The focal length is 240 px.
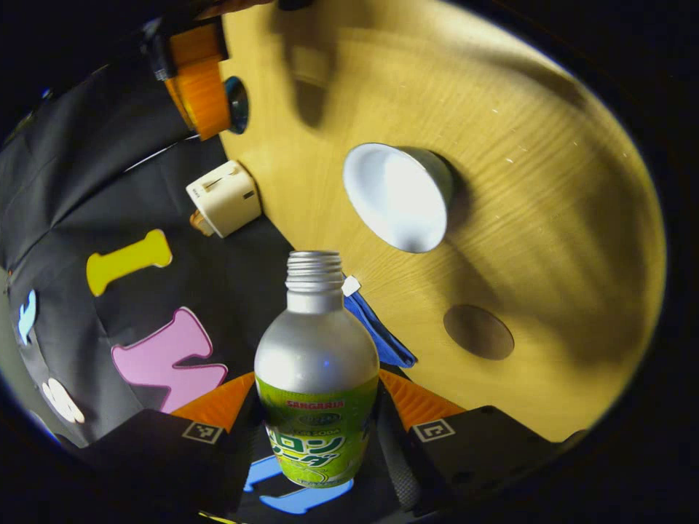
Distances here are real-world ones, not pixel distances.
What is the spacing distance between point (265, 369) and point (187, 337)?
1.696 ft

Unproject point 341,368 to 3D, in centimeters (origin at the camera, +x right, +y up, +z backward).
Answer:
(-0.2, -5.1, -8.8)

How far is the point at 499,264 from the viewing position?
18.1 centimetres

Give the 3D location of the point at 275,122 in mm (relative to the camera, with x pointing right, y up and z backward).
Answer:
(-107, 253, -294)

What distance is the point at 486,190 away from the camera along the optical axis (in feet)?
0.490

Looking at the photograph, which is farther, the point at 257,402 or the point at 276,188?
the point at 276,188

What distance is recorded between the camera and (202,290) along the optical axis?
516mm

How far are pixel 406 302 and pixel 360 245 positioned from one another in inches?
5.03

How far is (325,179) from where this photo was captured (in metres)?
0.313

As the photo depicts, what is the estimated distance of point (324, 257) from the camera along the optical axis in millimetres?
103

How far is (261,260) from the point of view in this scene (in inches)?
24.44

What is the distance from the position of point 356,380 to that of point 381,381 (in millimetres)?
38

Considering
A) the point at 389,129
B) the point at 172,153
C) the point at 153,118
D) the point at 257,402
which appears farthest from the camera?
the point at 172,153

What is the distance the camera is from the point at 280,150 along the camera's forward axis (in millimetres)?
350

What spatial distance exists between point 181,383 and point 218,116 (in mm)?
598

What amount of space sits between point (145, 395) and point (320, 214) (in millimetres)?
656

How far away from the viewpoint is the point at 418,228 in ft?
0.569

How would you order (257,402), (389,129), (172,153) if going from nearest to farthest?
(257,402), (389,129), (172,153)

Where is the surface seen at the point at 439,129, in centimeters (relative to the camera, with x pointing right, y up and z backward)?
(7.2, 11.3, -14.1)

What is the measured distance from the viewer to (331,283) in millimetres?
102

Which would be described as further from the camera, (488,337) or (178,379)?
(178,379)

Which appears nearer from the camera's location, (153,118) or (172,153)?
(153,118)

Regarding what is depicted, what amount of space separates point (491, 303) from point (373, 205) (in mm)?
168
